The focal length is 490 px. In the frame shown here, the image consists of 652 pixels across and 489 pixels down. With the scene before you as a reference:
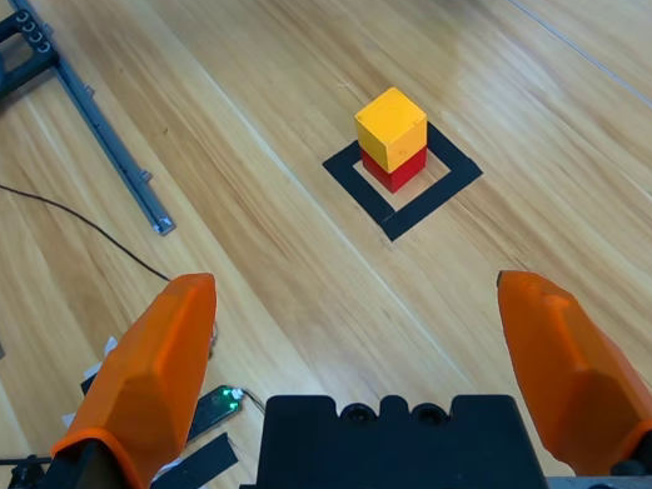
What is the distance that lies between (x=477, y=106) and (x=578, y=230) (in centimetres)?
14.6

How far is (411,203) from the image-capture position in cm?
42.9

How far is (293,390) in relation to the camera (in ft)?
1.262

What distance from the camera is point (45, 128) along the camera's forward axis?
0.526 metres

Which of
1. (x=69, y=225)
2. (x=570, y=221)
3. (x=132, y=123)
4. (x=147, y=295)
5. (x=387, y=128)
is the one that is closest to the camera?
(x=387, y=128)

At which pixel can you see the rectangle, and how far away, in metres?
(403, 183), 0.432 metres

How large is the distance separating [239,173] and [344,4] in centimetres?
22.1

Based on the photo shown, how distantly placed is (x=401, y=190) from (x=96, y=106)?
0.332 meters

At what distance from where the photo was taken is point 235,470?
0.370 metres

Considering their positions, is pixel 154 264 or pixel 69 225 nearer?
pixel 154 264

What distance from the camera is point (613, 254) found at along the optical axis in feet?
1.263

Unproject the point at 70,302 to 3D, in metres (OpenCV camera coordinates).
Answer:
(-0.231, 0.052, 0.446)

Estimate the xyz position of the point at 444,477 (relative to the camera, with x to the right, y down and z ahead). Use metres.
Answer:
(0.017, 0.034, 0.069)

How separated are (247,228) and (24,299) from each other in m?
0.218

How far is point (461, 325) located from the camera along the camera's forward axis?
0.384 m

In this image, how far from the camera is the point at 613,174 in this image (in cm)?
40.9

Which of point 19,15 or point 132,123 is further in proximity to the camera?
point 19,15

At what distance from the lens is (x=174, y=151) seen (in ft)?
1.605
